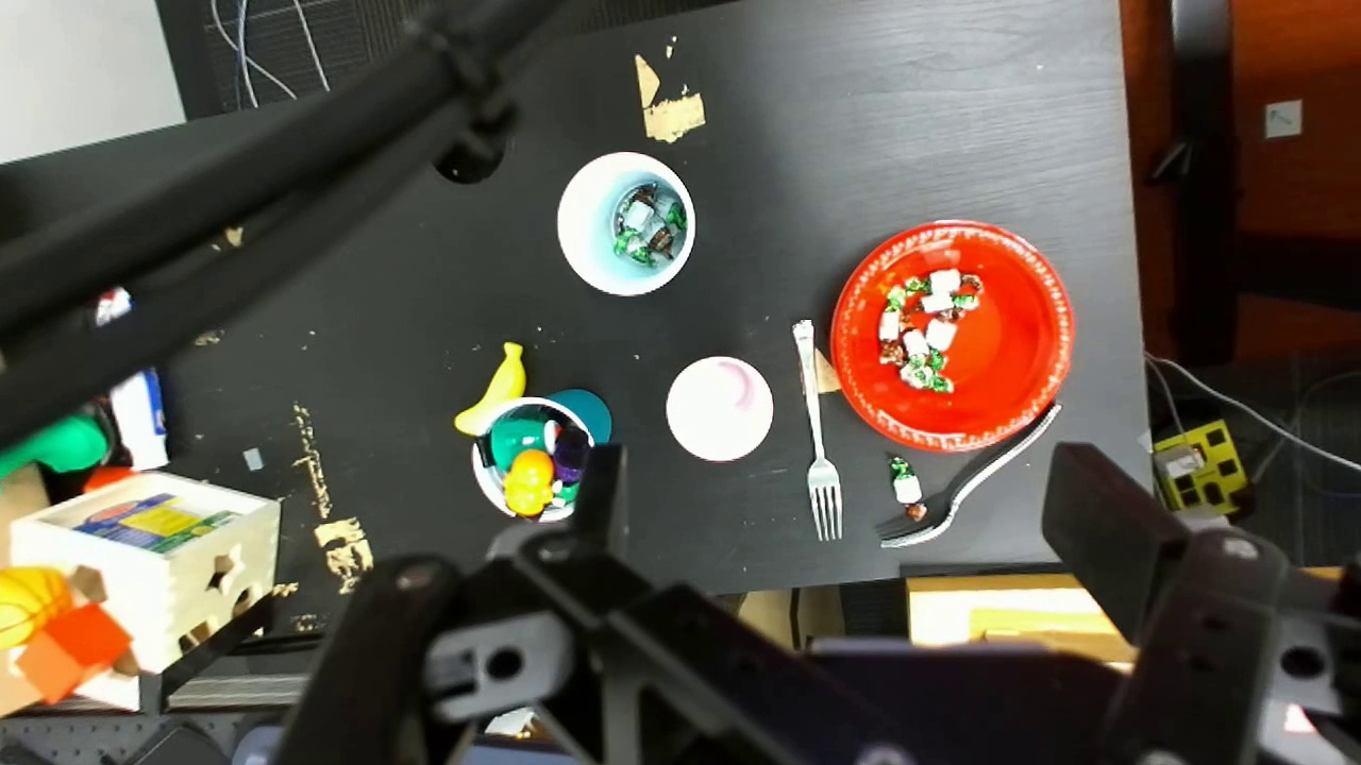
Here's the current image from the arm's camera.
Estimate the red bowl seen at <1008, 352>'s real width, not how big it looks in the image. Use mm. Looks like 177 millimeters.
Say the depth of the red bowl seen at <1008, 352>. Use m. It's 0.63 meters away.
